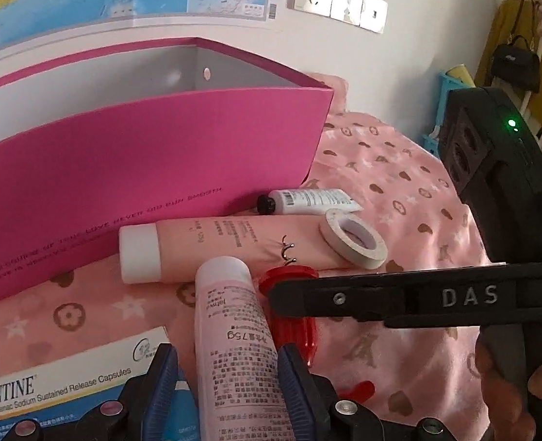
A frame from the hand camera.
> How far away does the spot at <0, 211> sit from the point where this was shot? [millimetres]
Its depth is about 109 mm.
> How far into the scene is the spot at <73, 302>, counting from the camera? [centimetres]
It's 14.9 cm away.
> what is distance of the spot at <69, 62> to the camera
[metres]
Looks like 0.255 m.
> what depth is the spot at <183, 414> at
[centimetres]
9.7 cm, roughly.
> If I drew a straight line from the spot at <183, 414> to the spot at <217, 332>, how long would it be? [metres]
My estimate is 0.039 m.
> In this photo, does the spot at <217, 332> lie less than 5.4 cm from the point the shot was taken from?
no
